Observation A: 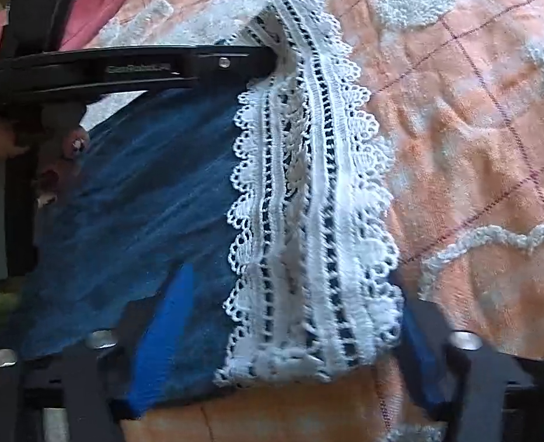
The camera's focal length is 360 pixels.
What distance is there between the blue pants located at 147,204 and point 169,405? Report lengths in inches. 4.3
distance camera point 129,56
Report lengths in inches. 5.1
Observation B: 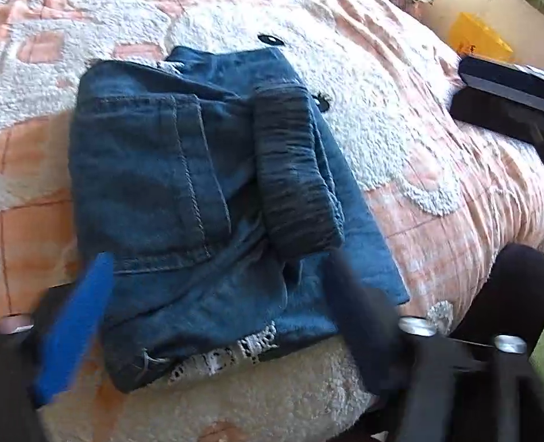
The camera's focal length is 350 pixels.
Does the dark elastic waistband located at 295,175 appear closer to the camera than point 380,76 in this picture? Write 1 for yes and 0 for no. 1
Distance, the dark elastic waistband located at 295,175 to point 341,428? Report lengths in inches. 7.5
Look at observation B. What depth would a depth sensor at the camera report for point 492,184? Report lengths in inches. 13.9
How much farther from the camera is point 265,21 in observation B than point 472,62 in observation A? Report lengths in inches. 10.0
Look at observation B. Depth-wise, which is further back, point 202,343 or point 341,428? point 341,428
